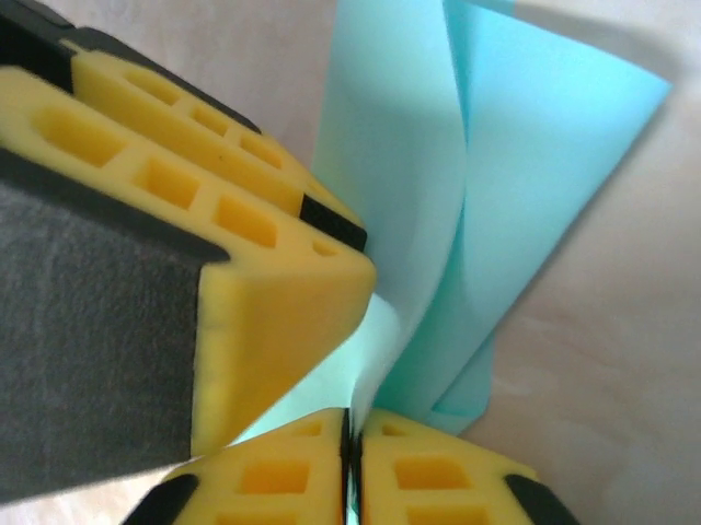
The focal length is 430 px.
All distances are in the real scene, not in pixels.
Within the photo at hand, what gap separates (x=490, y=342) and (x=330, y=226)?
0.130ft

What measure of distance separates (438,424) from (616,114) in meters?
0.063

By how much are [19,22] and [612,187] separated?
9.9 centimetres

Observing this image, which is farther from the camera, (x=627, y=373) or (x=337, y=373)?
(x=337, y=373)

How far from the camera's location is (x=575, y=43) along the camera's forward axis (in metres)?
0.070

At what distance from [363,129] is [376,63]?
0.045 ft

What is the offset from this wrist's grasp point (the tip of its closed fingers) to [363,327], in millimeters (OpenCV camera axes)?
(2, -22, 3)

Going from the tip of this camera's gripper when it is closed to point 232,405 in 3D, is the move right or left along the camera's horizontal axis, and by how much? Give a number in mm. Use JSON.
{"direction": "left", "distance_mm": 18}

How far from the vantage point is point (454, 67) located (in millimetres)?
81

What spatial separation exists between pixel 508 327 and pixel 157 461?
0.063m

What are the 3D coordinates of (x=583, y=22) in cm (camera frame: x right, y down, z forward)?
(3.9, -4.1, 7.2)

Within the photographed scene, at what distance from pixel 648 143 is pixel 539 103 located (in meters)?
0.018

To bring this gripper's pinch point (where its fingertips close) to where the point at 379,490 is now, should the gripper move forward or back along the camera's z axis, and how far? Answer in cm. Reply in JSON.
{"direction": "back", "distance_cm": 3.3}

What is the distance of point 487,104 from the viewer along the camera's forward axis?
3.05 inches

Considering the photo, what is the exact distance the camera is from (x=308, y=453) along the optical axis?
71mm

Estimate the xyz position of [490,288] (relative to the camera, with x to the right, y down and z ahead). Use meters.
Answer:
(0.025, 0.004, 0.078)

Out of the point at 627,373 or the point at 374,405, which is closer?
the point at 627,373

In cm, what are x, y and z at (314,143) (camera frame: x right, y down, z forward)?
(-0.9, -3.1, 10.7)

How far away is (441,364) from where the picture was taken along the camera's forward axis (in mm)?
84

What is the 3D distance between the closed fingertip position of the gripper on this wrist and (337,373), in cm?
1.3

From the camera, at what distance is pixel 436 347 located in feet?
0.278

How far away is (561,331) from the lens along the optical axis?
0.074 metres

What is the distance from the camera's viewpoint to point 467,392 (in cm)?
8.2

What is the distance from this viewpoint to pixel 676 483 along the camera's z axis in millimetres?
64

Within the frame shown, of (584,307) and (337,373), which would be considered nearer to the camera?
(584,307)
